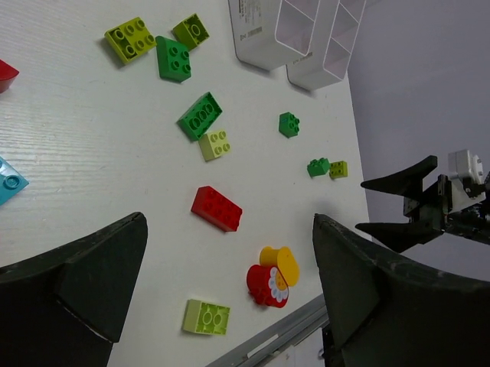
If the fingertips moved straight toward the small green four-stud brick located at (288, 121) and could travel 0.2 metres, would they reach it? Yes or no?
No.
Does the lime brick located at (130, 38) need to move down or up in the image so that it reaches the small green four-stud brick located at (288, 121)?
Down.
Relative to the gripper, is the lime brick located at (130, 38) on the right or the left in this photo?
Left.
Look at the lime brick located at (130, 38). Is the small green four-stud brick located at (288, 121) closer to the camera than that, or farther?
Farther.
